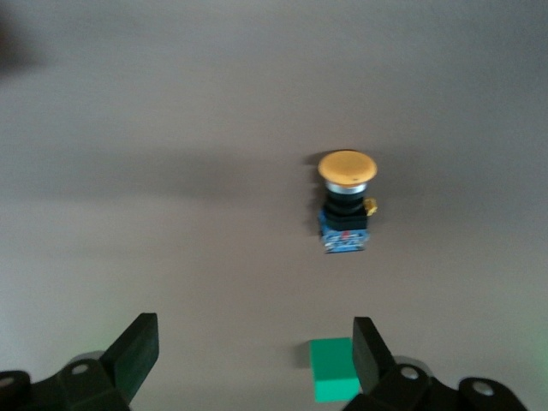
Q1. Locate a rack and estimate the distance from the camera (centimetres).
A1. The camera can't see the rack from here.

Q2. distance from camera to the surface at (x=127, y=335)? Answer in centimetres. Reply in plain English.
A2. Depth: 12.7cm.

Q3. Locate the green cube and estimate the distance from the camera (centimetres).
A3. (x=332, y=368), 36.8cm

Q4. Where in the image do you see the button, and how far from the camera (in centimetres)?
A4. (x=346, y=202), 24.5cm

